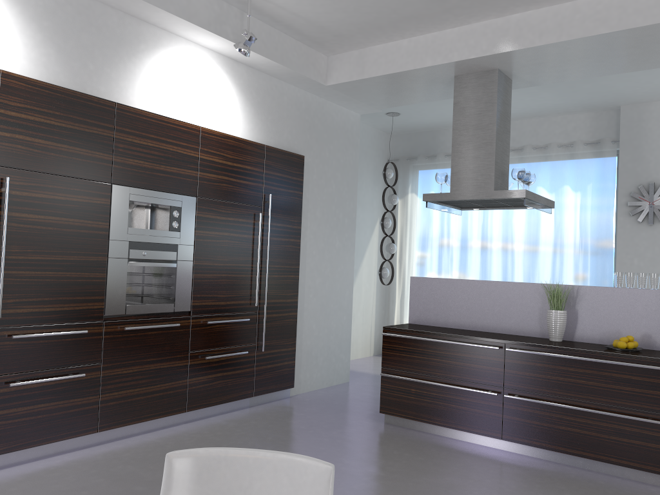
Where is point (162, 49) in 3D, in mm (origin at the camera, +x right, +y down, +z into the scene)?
(-1342, -1579, 4568)

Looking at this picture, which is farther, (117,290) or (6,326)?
(117,290)

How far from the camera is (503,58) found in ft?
16.0

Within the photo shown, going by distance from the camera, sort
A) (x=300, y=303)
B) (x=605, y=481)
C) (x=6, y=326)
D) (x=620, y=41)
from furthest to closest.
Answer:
(x=300, y=303) → (x=620, y=41) → (x=605, y=481) → (x=6, y=326)

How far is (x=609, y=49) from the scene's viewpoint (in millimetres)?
4592

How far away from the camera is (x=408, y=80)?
18.3 ft

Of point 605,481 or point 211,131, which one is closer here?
point 605,481

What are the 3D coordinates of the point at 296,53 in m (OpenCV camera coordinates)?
(-0.32, -1.85, 5.44)

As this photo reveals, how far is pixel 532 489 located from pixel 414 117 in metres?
5.55

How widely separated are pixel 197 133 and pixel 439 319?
8.89ft

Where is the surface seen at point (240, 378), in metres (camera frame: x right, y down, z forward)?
(-0.82, 1.20, 5.25)

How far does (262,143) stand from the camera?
5.52m

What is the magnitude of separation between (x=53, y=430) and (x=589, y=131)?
6898 mm

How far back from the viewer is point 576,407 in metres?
4.05

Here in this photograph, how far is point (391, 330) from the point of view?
501cm

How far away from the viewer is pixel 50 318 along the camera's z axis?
3.82m

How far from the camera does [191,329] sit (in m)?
4.78

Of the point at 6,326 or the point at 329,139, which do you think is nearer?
the point at 6,326

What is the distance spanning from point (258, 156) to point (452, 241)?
398cm

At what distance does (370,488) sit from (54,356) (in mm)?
2260

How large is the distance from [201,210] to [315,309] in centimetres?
195

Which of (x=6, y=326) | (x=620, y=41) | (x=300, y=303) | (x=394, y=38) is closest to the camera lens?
(x=6, y=326)

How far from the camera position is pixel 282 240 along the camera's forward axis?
5.69m
